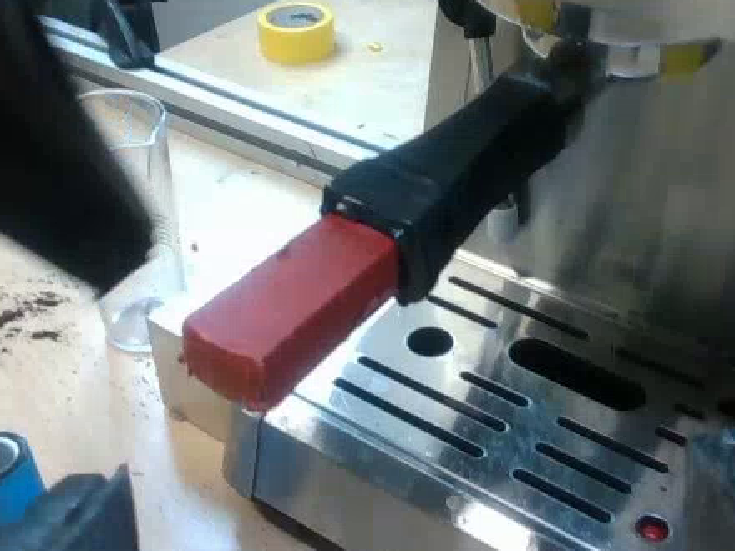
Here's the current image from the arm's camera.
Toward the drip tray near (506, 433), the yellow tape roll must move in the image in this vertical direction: down.
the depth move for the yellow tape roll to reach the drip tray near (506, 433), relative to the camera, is closer
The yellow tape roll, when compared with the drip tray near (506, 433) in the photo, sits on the left.
